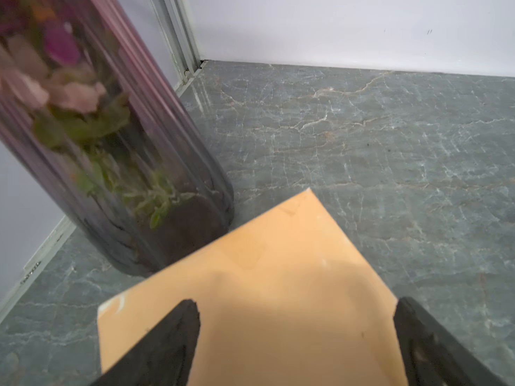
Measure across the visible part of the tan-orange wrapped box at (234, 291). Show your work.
True size ~ 13.2 cm
Edge pixels: (126, 291), (390, 291)
Apparent size = 390 - 126 = 264 px
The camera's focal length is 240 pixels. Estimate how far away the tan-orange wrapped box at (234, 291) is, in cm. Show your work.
Depth = focal length * true size / apparent size = 240 * 13.2 / 264 = 12.0 cm
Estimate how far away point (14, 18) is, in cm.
8.0
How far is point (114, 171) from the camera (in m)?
0.12
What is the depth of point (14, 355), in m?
0.16
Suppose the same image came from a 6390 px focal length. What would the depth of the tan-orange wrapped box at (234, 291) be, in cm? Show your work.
Depth = focal length * true size / apparent size = 6390 * 13.2 / 264 = 319.5 cm
